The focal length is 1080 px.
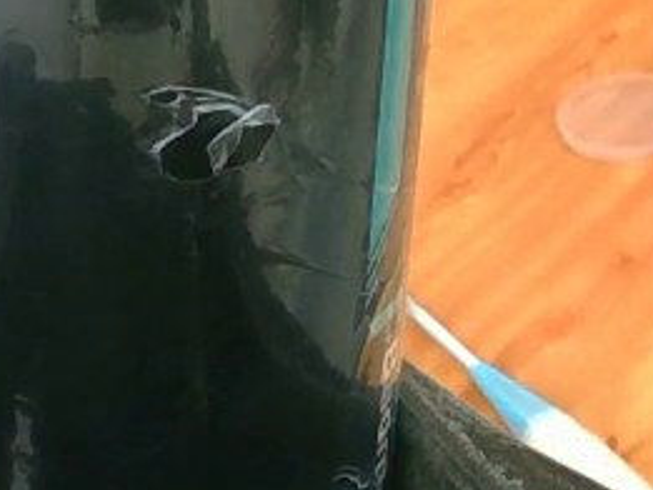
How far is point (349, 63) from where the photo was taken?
0.097m

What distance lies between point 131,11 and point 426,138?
559mm

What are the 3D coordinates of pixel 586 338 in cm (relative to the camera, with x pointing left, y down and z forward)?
(-11.3, 4.2, 51.3)

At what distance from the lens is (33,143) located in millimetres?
88

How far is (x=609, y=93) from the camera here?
0.633 meters

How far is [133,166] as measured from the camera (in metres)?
0.090

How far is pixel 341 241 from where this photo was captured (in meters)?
0.102

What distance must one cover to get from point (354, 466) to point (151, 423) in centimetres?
2.5

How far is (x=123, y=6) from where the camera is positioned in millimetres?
85

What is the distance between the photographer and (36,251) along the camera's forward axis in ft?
0.300

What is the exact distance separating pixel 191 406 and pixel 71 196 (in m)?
0.023

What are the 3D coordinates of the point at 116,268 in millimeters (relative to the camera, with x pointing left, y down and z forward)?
(18, 2, 93)

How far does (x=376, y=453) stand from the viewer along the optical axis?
11.8 cm

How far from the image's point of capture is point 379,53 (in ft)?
0.328

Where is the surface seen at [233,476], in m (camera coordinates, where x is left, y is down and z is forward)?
(0.009, 0.022, 0.102)
